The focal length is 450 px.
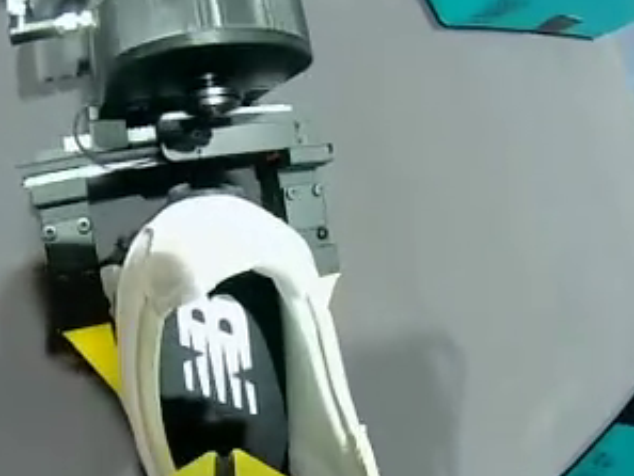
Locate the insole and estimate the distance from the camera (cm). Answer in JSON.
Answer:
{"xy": [220, 366], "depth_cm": 18.2}

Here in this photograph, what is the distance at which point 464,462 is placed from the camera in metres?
0.284

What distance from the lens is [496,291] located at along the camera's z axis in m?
0.309

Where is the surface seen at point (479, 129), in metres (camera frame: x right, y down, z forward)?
(0.125, -0.083, 0.323)

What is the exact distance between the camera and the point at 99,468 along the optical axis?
18.9cm

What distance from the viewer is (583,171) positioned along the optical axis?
0.381 metres

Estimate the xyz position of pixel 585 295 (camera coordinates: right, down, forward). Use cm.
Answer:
(25.0, 4.3, 36.1)

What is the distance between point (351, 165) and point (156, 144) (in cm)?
13.0

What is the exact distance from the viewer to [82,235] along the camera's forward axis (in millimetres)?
160

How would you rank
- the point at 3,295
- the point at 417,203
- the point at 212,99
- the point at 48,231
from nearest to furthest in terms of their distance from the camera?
the point at 212,99, the point at 48,231, the point at 3,295, the point at 417,203

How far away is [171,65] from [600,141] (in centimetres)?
45.4

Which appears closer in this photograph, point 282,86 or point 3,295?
point 3,295

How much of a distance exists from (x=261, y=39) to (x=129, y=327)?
10.0cm

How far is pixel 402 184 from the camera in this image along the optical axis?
0.935 feet

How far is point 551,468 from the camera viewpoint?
0.326m

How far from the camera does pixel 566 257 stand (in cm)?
35.2

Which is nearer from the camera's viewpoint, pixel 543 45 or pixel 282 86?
pixel 282 86

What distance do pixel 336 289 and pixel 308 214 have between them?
0.063 metres
